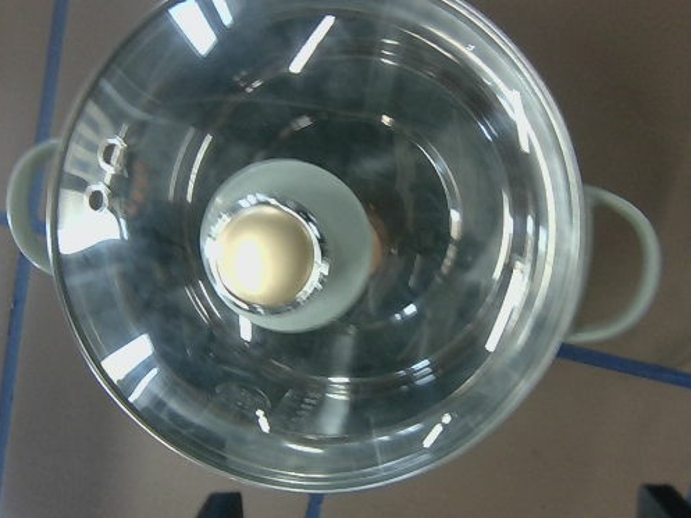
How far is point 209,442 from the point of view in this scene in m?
0.320

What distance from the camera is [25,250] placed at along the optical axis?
0.335 m

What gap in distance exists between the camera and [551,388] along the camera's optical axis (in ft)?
1.356

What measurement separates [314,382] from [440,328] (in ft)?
0.262

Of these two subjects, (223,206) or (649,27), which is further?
(649,27)

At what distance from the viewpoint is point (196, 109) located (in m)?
0.341

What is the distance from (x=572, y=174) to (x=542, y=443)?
224 mm

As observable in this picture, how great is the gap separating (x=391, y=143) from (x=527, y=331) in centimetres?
14.4

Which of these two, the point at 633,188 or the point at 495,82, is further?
the point at 633,188

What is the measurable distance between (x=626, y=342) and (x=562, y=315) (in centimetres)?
15.2

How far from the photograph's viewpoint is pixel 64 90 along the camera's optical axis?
0.450m

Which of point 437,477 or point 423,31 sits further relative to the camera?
point 437,477

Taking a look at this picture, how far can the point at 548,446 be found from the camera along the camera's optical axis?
419mm

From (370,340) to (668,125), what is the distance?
223 mm

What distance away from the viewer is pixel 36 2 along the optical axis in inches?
17.51

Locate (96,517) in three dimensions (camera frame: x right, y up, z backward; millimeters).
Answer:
(-185, -193, -491)

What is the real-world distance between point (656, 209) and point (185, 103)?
0.283m

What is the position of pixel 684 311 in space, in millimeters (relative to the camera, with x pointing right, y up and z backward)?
(214, -33, -390)

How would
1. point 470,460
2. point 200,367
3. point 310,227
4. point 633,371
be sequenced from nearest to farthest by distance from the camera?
point 310,227
point 200,367
point 633,371
point 470,460

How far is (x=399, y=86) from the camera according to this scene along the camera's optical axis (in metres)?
0.357

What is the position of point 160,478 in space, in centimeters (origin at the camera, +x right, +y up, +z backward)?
(-13.4, -16.0, -47.7)

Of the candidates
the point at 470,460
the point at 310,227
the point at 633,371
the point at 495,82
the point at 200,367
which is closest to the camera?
the point at 310,227

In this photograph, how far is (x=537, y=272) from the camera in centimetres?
28.6
